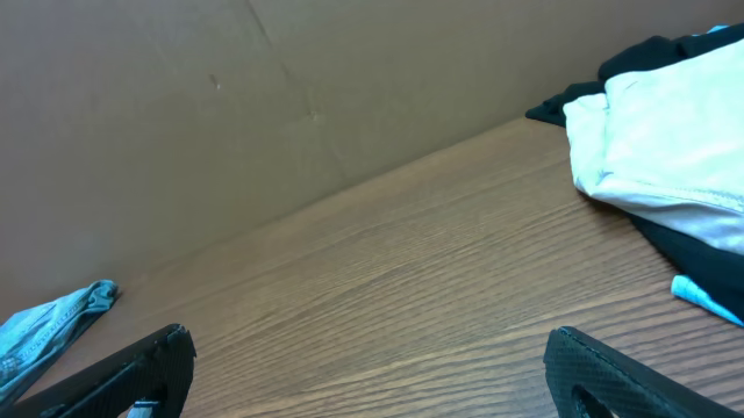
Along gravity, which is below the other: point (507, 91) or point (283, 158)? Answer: Point (507, 91)
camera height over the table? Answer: About 25.0 cm
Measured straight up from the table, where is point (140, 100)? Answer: About 26.8 cm
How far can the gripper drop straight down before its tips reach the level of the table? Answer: About 18.0 cm
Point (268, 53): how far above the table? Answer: About 24.4 cm
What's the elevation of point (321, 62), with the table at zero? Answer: About 20.2 cm
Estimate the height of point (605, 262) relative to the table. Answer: About 0.0 cm
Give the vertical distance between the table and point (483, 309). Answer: About 0.0 cm
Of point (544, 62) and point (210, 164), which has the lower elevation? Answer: Point (544, 62)
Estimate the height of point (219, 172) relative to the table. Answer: About 11.8 cm
